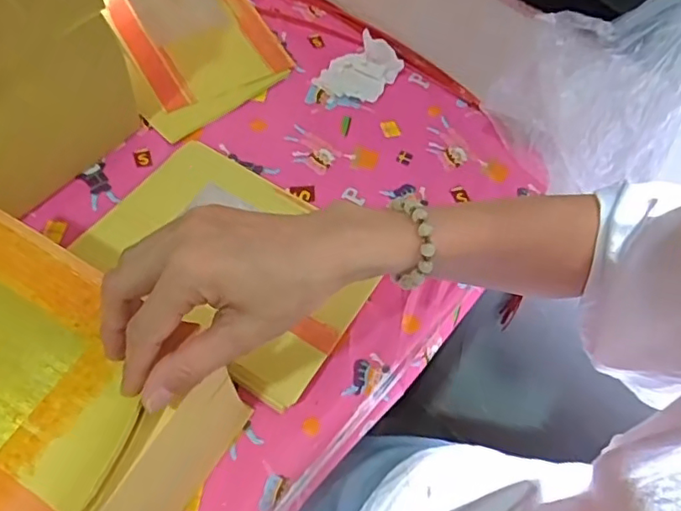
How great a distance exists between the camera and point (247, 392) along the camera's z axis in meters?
0.457

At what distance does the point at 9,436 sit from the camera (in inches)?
12.19

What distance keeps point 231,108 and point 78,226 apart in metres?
0.205

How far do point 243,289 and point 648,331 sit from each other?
24.1cm

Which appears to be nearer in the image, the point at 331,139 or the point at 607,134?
the point at 607,134

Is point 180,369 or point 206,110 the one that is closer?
point 180,369

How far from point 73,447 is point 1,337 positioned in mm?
80

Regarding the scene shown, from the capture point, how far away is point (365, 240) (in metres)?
0.316

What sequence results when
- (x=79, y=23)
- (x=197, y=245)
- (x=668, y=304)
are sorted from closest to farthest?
1. (x=197, y=245)
2. (x=668, y=304)
3. (x=79, y=23)

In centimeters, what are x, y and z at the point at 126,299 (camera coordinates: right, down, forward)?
(-11.1, 2.3, 30.7)

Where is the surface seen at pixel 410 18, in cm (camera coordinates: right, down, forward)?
(7.8, -26.5, 65.1)

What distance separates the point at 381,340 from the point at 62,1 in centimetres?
36.0

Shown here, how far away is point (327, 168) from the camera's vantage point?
57.9cm

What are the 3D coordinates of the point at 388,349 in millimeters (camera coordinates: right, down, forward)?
(40, 78, 495)

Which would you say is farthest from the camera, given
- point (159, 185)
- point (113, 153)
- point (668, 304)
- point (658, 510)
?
point (113, 153)

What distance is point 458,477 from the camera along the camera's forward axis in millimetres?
582

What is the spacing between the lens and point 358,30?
2.214 feet

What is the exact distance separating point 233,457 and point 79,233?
0.237 metres

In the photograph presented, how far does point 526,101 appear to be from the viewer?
1.764 feet

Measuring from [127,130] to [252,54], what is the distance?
16.9cm

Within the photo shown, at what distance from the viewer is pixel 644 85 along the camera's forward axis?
0.491m

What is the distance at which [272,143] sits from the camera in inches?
23.35

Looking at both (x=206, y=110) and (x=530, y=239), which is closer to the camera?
(x=530, y=239)
